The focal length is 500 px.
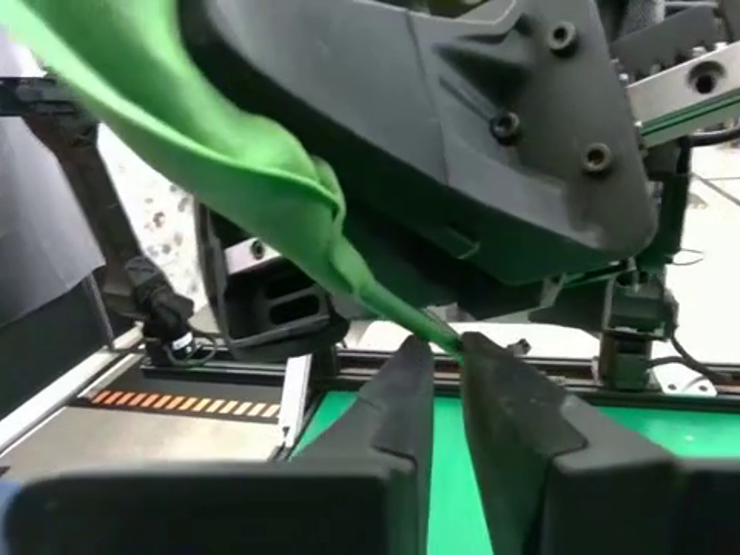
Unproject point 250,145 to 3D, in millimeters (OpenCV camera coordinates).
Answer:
(-15, -17, 63)

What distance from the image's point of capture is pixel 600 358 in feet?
1.852

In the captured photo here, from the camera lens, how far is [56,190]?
8.903ft

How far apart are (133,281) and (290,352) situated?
0.609 meters

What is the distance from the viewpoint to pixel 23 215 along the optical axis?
8.599 feet

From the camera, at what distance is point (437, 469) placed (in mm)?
508

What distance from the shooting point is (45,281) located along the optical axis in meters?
2.765

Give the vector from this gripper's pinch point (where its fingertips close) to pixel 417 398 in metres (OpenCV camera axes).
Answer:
(-0.008, 0.000, -0.036)

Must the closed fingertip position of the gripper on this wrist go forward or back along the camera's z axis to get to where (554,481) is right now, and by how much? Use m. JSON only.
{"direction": "back", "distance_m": 0.050}

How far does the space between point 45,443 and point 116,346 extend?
1.124 meters

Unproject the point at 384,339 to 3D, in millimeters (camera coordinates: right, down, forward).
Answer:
(23, 93, 747)

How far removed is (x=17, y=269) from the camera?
2.615m

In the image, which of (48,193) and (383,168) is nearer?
(383,168)

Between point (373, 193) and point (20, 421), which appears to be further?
point (20, 421)

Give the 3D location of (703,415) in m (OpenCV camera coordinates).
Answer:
(0.358, 0.148, 0.520)

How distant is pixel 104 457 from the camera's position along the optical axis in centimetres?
207.0

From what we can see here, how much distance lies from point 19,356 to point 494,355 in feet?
10.420

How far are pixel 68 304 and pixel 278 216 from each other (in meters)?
3.338

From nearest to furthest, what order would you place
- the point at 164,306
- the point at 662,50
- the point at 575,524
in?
the point at 575,524 → the point at 662,50 → the point at 164,306

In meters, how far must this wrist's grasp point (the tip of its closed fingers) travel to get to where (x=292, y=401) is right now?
0.522

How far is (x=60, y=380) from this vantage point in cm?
290.9

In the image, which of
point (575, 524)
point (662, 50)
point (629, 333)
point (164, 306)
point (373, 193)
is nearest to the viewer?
point (575, 524)

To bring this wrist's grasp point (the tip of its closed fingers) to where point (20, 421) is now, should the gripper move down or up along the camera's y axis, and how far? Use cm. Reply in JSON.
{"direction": "down", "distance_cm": 70.3}

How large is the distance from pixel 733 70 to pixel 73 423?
9.093 ft

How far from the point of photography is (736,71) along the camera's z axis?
95 mm

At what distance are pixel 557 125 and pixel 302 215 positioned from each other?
0.183 ft

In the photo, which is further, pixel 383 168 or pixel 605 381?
pixel 605 381
